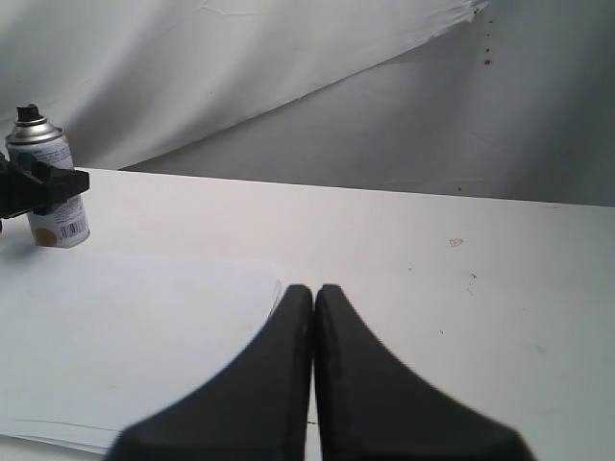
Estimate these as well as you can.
How far ahead, along the approach direction, is the paper near [125, 335] from the gripper fingers?
~25.1 cm
Where is the paper near [125, 335] left-right relative to the gripper fingers, and how far?
left 15.6 cm
